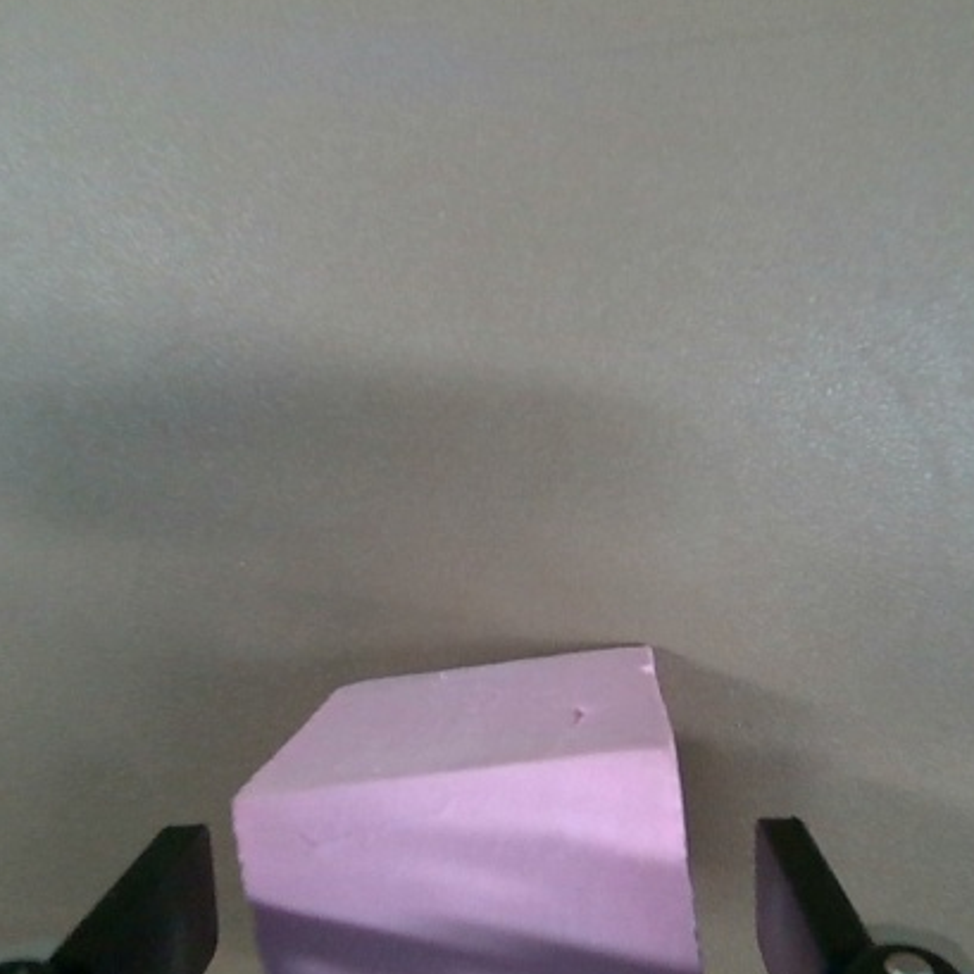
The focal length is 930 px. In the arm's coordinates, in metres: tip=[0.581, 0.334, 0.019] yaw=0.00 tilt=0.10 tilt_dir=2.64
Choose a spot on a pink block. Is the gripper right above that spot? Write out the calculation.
Pink block: pixel (472, 868)
Where the gripper would land: (488, 834)
Error right in the image ≈ 0.004 m
Error up in the image ≈ 0.012 m, ignoring height (the point only appears below the landing spot because of the viewpoint)
Image right, in the arm's axes = (cos(yaw), sin(yaw)) = (cos(0.00), sin(0.00)) = (1.000, 0.000)
Image up, in the arm's axes = (-sin(yaw), cos(yaw)) = (0.000, 1.000)
Move = error right × image right + error up × image up = 0.004 × (1.000, 0.000) + 0.012 × (0.000, 1.000) = (0.004, 0.012) m
Goal = tip + move = (0.581, 0.334) + (0.004, 0.012) = (0.585, 0.346) m
Distance to move = √(0.004² + 0.012²) = 0.013 m
Lined up (within 0.02 m)? 0.013 < 0.02, so yes
